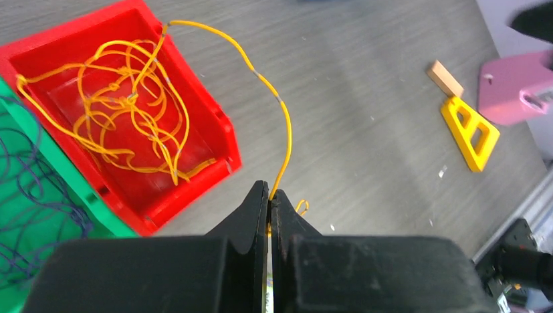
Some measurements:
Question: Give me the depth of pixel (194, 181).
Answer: 28 centimeters

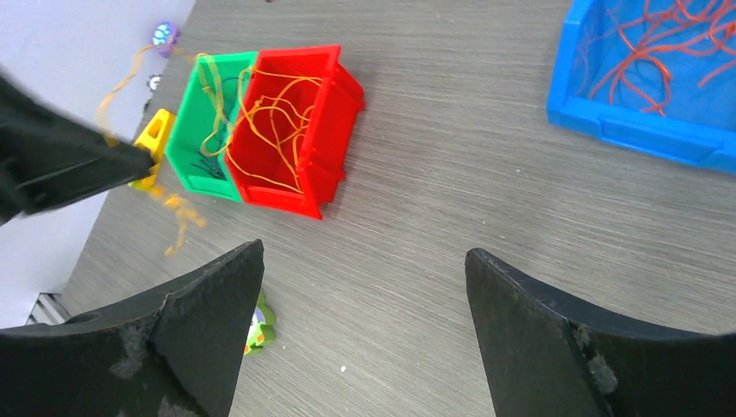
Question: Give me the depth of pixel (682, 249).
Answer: 28 centimeters

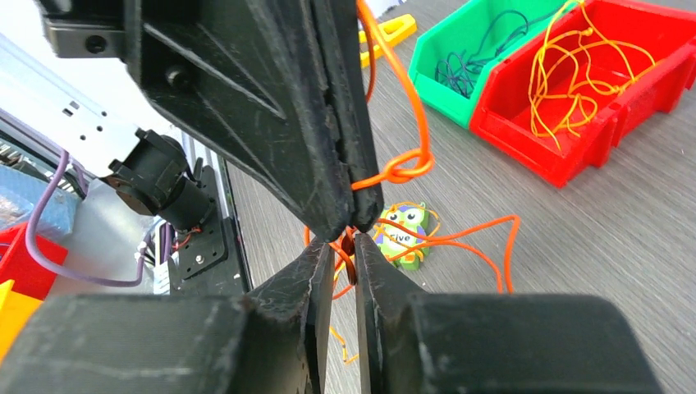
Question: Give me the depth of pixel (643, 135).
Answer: 34 centimeters

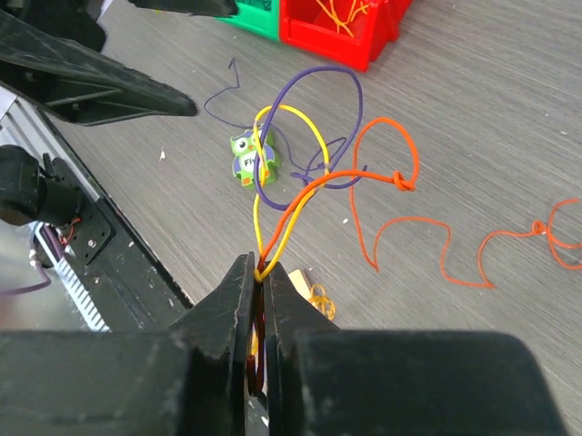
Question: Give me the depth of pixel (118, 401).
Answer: 3 centimeters

